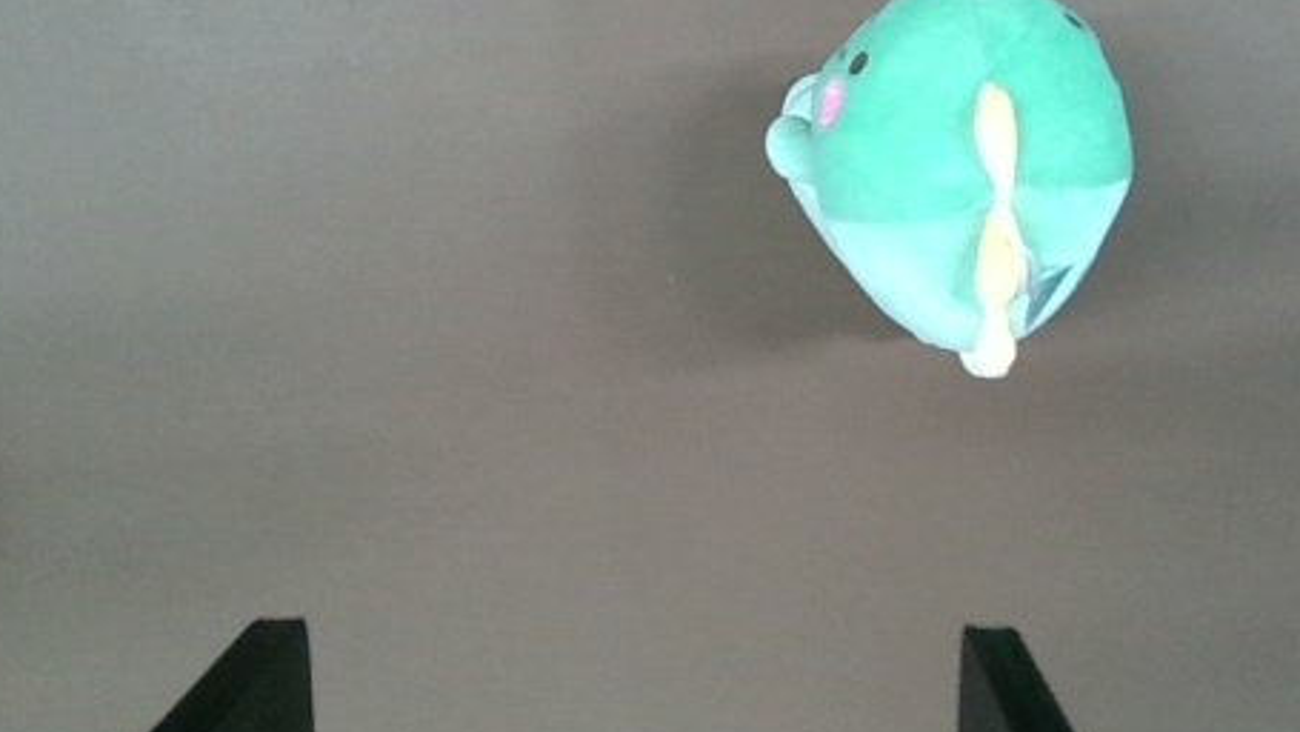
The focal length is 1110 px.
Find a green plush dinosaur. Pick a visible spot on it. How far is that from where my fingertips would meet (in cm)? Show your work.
Where the fingertips would meet: at (645, 653), depth ≈ 16.4 cm
Green plush dinosaur: at (955, 147), depth ≈ 33.2 cm
Forward = object depth − fingertip depth = 33.2 − 16.4 = 16.8 cm
Right of the fingertips ≈ 8.2 cm
Down from the fingertips ≈ -9.1 cm
Straight-line distance = √(forward² + right² + down²) = √(16.8² + 8.2² + (-9.1)²) = 20.8 cm
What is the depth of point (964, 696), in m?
0.146
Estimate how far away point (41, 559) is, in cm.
57.3
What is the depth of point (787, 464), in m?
0.538
